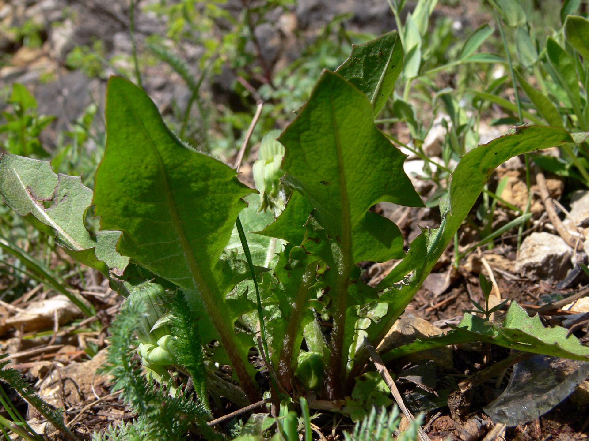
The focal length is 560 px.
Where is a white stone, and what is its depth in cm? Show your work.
Position in the image: (544, 257)
Edge pixels: (518, 257), (571, 256)
Span in pixels = sqrt((571 - 518)^2 + (257 - 256)^2) = 53 px
Physical span: about 2.0 cm
Distance = focal length * physical span / span in pixels = 560 * 2.0 / 53 = 21.1 cm
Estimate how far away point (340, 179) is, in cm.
14.2
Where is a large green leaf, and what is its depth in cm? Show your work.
Position in the image: (169, 209)
Edge pixels: (111, 79), (256, 397)
Span in pixels = sqrt((256 - 111)^2 + (397 - 79)^2) = 349 px
Physical span: about 9.0 cm
Distance = focal length * physical span / span in pixels = 560 * 9.0 / 349 = 14.4 cm
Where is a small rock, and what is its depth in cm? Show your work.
Position in the image: (410, 336)
Edge pixels: (391, 328), (453, 358)
Span in pixels = sqrt((453 - 391)^2 + (358 - 328)^2) = 69 px
Physical span: about 2.3 cm
Distance = focal length * physical span / span in pixels = 560 * 2.3 / 69 = 18.7 cm
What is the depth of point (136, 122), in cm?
13.2
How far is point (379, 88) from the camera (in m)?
0.156
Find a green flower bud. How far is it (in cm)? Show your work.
Position in the image: (269, 170)
Edge pixels: (268, 207), (271, 130)
Span in pixels = sqrt((271 - 268)^2 + (207 - 130)^2) = 77 px
Physical span: about 2.4 cm
Distance = focal length * physical span / span in pixels = 560 * 2.4 / 77 = 17.5 cm
